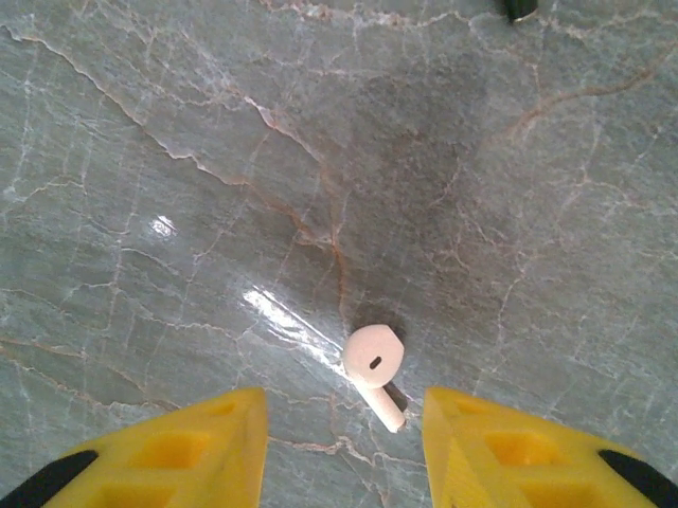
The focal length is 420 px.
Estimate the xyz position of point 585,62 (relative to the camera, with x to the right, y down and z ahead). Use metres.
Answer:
(0.051, -0.040, 0.087)

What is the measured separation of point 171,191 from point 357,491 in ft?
0.361

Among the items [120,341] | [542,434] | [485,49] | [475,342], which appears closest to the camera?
[542,434]

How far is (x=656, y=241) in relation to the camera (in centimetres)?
9.6

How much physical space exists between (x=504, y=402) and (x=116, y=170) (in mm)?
125

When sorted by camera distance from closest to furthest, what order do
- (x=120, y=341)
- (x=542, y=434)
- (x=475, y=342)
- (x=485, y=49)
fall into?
(x=542, y=434) → (x=485, y=49) → (x=475, y=342) → (x=120, y=341)

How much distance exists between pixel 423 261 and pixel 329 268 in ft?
0.081

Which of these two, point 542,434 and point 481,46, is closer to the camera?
point 542,434

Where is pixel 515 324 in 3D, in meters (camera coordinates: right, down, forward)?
(0.045, 0.019, 0.108)

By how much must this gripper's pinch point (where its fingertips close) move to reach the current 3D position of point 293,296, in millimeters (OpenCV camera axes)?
(-14, -22, 22)

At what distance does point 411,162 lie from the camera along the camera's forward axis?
3.91 inches

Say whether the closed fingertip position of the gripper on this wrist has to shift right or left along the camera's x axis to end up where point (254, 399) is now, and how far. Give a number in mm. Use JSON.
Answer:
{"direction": "left", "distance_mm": 18}

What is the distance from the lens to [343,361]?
0.109 meters

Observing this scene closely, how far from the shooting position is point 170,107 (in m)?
0.105

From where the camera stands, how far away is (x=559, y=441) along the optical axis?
0.215 ft

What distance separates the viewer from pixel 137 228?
0.117 metres

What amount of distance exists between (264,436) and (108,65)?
0.323 ft

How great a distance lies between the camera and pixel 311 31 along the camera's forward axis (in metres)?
0.094

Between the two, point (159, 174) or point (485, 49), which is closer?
point (485, 49)

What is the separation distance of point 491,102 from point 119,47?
0.299 feet

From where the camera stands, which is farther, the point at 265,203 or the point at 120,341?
the point at 120,341

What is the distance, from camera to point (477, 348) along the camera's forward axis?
0.111 metres

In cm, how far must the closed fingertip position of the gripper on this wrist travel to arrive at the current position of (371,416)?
3.5

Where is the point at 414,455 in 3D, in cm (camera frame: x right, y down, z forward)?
(2.2, 6.3, 12.6)

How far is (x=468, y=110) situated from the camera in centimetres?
9.4

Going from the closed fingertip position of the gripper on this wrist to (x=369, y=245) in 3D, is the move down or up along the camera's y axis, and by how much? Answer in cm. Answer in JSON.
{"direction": "up", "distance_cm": 3.7}

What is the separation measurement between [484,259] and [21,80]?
0.130 meters
